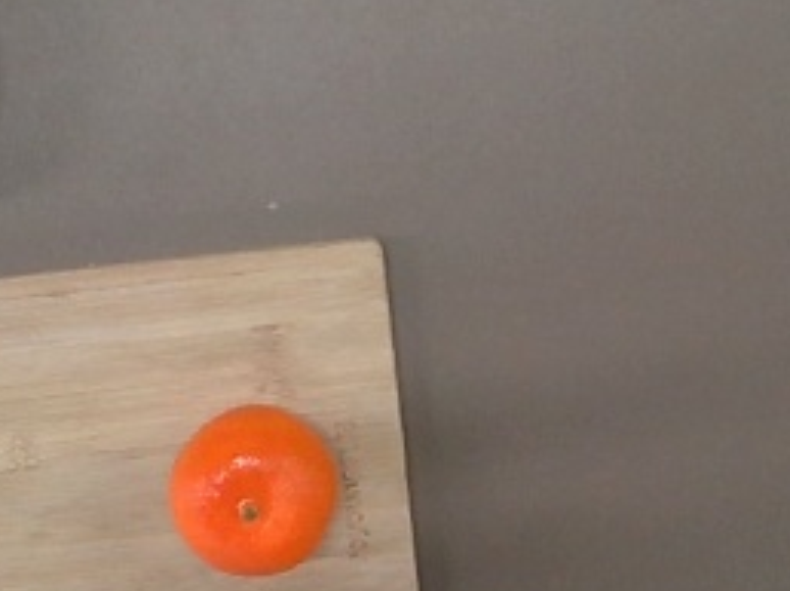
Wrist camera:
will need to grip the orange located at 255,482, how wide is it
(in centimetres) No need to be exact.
Approximately 7 cm.
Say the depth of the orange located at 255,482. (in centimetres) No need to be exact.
Approximately 50 cm.
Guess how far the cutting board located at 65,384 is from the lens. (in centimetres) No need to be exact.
Approximately 56 cm.
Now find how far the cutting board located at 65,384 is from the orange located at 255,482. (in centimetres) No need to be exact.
Approximately 12 cm.
